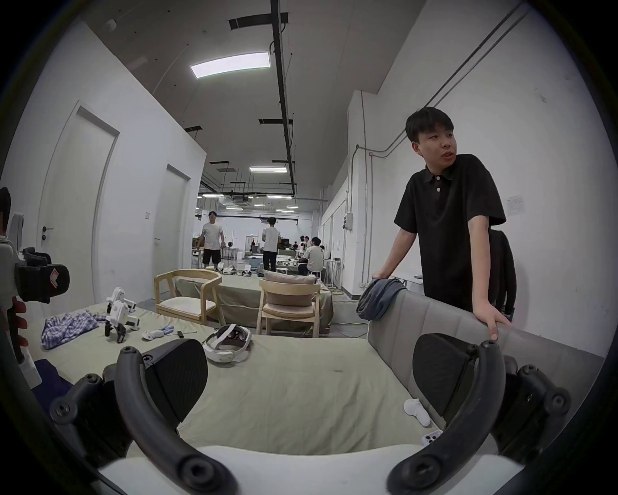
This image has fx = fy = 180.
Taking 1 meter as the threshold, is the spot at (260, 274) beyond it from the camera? Yes.
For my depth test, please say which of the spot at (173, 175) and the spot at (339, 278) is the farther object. The spot at (339, 278).
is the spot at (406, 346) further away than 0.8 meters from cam No.
